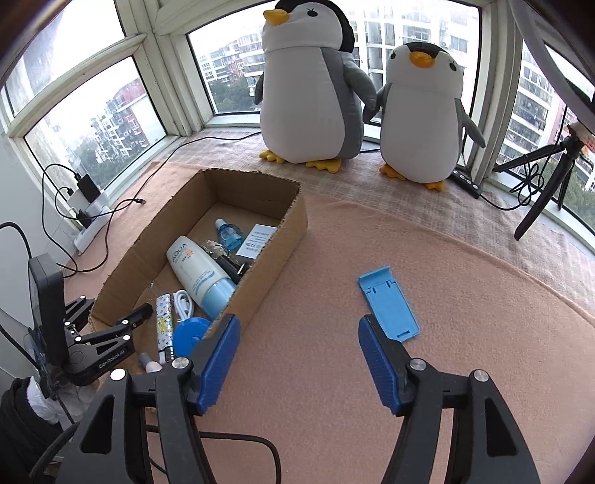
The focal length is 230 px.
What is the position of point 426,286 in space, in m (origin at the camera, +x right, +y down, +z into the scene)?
(0.133, 0.030, 0.213)

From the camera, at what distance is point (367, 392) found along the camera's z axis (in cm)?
16.9

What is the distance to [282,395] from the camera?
178 mm

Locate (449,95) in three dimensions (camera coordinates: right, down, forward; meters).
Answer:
(0.180, -0.194, 0.177)

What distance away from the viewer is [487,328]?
0.566ft

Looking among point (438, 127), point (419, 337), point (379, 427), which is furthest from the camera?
point (438, 127)

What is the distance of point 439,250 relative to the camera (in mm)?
233

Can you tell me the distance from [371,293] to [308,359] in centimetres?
8.7

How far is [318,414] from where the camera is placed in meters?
0.164

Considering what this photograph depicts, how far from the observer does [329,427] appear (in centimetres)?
15.6

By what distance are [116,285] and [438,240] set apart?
15.59 inches

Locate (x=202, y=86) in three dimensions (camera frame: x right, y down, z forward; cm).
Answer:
(-26.3, -46.9, 45.5)

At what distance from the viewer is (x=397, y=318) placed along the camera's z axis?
0.197 meters

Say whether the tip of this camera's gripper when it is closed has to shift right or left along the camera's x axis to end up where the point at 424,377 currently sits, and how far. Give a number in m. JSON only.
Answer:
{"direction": "right", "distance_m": 0.043}

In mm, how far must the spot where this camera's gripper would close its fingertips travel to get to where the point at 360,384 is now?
101

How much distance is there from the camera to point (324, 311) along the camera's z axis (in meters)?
0.218

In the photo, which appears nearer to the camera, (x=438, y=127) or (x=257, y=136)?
(x=438, y=127)

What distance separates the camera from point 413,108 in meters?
0.214

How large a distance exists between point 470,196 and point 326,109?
0.834 feet

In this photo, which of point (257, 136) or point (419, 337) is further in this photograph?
point (257, 136)

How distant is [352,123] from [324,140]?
50mm

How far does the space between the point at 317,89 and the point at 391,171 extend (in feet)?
0.533

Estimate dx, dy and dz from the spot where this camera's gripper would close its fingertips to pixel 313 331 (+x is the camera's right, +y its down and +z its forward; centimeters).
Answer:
(1.3, 3.2, 7.9)

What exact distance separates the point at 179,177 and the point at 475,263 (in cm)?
52.6

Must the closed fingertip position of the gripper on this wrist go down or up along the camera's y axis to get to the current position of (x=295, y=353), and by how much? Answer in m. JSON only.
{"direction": "down", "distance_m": 0.051}

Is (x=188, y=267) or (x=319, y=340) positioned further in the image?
(x=188, y=267)

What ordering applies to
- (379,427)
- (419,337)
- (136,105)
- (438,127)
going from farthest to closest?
(136,105) → (438,127) → (419,337) → (379,427)
